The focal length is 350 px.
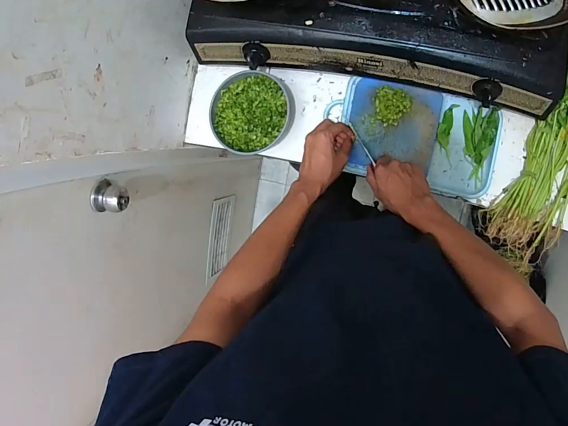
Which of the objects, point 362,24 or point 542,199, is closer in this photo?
point 362,24

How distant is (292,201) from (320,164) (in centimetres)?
8.5

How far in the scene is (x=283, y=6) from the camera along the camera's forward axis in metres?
0.53

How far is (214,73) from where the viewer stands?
719 millimetres

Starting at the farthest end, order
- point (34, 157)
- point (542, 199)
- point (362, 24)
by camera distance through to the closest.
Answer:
1. point (542, 199)
2. point (362, 24)
3. point (34, 157)

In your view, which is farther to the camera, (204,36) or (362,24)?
(204,36)

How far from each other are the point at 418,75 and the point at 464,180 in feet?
0.74

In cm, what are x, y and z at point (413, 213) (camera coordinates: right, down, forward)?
(20.1, -0.1, 51.5)

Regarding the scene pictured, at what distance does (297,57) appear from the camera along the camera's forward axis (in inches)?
23.39

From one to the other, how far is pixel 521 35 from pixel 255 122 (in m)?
0.52

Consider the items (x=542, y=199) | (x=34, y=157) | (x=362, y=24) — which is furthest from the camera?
(x=542, y=199)

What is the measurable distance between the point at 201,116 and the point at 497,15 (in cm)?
63.1

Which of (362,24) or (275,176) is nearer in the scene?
(362,24)

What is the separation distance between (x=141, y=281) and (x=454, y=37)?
0.84 m

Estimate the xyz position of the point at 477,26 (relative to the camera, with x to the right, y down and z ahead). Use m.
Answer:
(0.309, -0.323, 0.455)

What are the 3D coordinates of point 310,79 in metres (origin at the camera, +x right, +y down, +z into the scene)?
(0.048, -0.271, 0.669)

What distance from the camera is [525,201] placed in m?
0.57

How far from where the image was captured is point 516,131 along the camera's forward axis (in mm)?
574

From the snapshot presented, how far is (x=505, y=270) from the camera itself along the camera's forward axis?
357mm

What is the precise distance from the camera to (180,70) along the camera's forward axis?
0.68 meters

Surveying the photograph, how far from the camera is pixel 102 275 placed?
70.3 centimetres

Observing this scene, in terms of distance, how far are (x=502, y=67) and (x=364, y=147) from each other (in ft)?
0.98

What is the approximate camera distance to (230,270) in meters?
0.44
